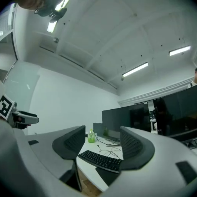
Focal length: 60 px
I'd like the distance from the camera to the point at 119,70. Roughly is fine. 2.8 m.
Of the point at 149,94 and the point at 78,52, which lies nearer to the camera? The point at 78,52.
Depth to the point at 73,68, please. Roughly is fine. 2.4 m.
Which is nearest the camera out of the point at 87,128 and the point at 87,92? The point at 87,128.
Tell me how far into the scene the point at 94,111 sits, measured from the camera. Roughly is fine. 2.3 m.
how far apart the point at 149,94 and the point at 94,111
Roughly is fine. 2.8 m.
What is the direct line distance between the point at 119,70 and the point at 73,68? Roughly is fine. 2.3 m.
